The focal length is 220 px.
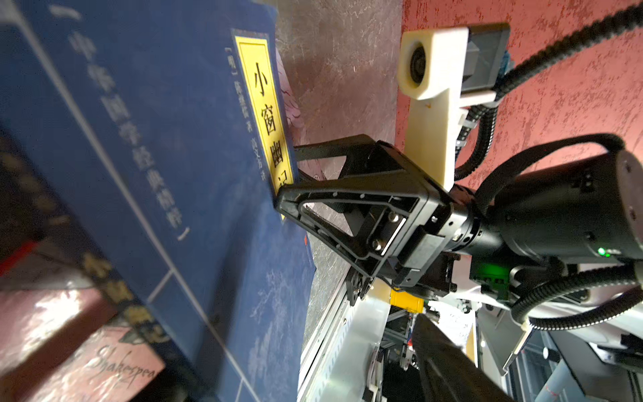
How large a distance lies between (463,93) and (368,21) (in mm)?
245

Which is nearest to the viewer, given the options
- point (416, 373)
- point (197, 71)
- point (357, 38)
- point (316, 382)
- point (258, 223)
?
point (197, 71)

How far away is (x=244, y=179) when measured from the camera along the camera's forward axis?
0.316 ft

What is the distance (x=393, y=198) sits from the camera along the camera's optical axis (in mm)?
127

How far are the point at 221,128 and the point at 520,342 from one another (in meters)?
0.868

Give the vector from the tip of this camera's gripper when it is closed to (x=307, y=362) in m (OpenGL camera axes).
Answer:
(-0.013, -0.142, -0.193)

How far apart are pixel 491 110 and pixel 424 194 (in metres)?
0.083

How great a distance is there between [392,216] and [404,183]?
0.76 inches

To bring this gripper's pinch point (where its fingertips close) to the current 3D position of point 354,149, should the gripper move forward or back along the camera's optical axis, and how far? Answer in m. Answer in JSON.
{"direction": "forward", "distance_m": 0.083}

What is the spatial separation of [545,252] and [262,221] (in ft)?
0.589

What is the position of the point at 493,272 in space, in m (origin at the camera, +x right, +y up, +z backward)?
(0.150, -0.058, -0.193)

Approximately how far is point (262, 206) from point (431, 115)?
116 millimetres

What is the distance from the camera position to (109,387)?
94 mm

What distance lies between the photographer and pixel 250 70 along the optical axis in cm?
10.5

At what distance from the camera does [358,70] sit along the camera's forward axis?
30.0 centimetres

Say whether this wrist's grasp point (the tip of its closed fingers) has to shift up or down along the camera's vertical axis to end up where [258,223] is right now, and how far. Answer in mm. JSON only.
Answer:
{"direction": "up", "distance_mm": 40}

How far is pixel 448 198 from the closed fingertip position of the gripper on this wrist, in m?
0.102

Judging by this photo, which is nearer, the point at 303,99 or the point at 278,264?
the point at 278,264

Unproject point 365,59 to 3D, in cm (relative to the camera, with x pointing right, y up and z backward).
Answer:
(6.5, 18.4, -31.9)

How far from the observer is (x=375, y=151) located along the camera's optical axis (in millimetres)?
182

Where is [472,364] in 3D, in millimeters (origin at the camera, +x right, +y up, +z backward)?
(47, -47, -69)

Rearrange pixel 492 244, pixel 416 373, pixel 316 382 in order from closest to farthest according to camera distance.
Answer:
pixel 492 244 → pixel 316 382 → pixel 416 373

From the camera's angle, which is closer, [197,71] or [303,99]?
[197,71]

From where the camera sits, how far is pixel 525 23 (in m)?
0.435

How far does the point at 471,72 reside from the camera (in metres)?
0.123

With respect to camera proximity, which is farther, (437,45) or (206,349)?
(437,45)

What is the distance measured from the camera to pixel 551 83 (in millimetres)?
453
